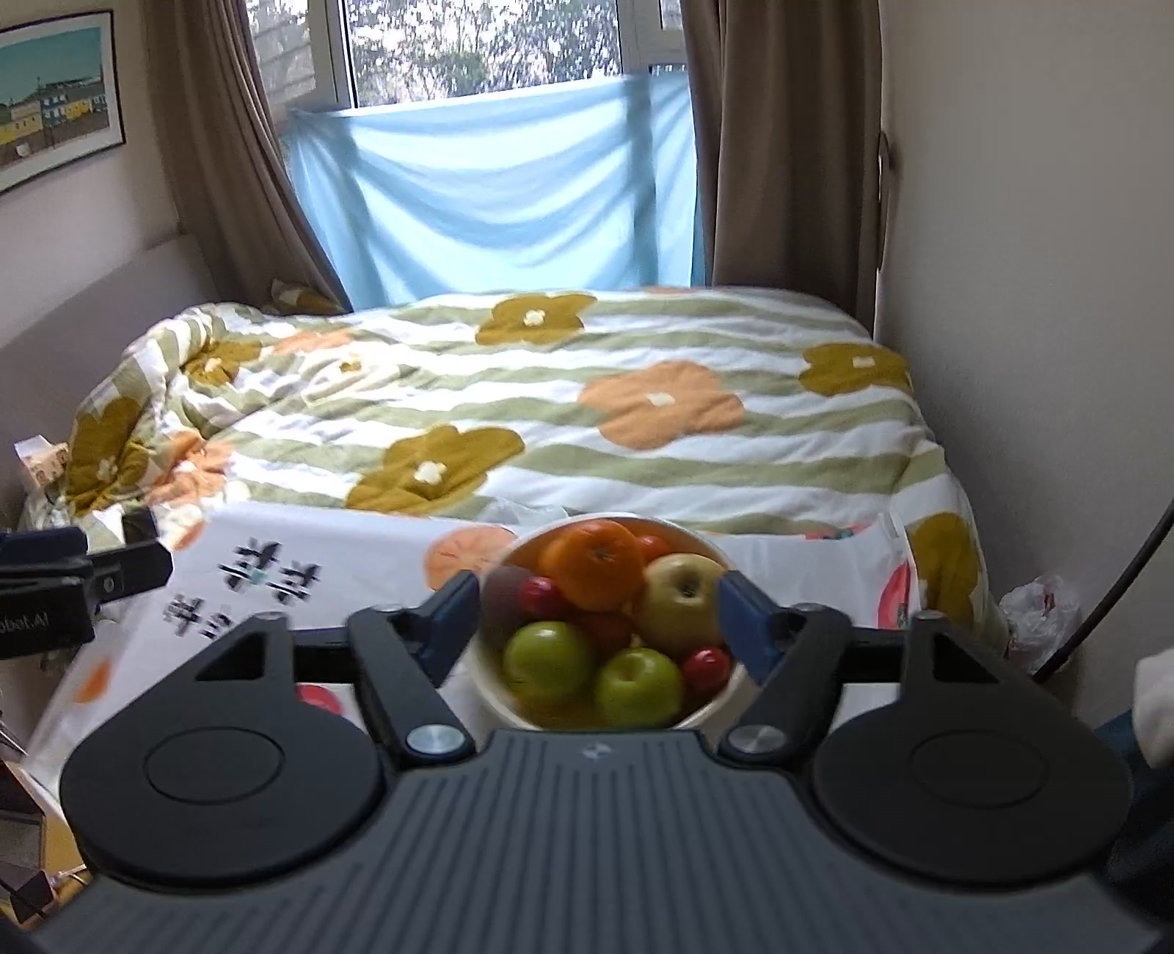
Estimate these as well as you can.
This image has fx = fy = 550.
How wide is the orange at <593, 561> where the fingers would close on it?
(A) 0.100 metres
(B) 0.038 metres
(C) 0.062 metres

C

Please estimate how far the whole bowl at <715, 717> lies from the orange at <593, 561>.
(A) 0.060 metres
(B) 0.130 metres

B

